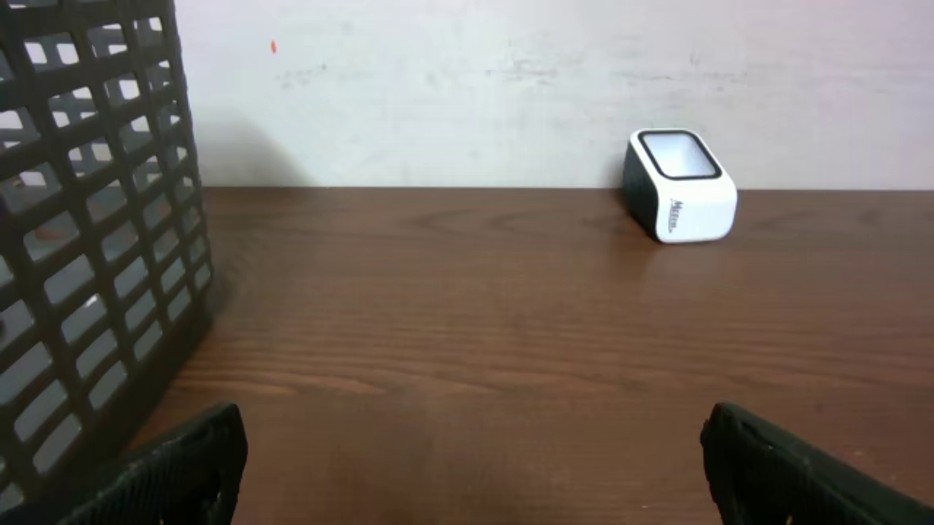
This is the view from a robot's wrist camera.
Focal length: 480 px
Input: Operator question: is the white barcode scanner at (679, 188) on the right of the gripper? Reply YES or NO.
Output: YES
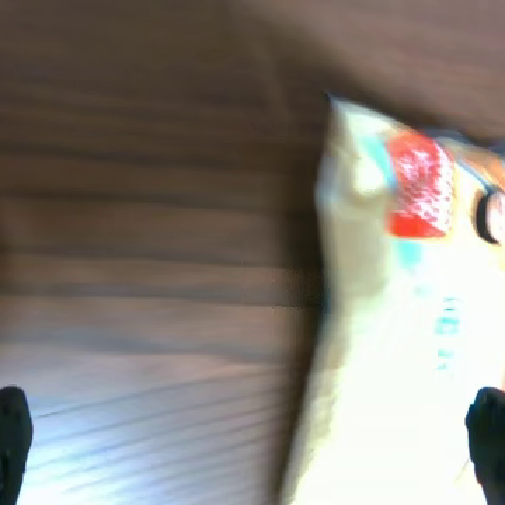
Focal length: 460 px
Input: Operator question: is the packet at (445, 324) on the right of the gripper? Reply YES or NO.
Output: YES
